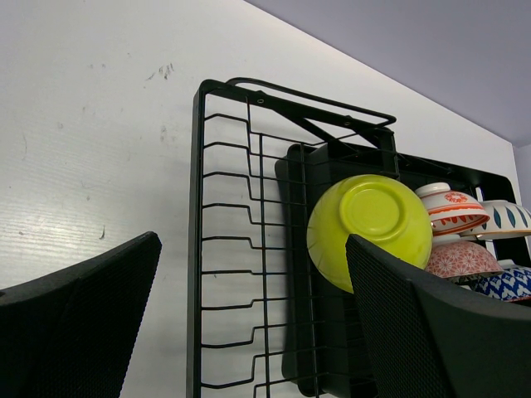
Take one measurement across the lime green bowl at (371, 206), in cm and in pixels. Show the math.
Actual span ≈ 10.3 cm
Opposite edges: (309, 249), (425, 209)
Span in pixels = √((425 - 309)² + (249 - 209)²) = 123 px
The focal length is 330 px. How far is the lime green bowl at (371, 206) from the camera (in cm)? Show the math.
Depth = focal length · actual span / span in pixels = 330 · 10.3 / 123 = 27.6 cm
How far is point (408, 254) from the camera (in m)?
0.253
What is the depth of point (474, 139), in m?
0.730
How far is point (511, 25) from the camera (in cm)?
49.6
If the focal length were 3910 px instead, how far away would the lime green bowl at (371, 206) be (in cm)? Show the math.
Depth = focal length · actual span / span in pixels = 3910 · 10.3 / 123 = 327.4 cm
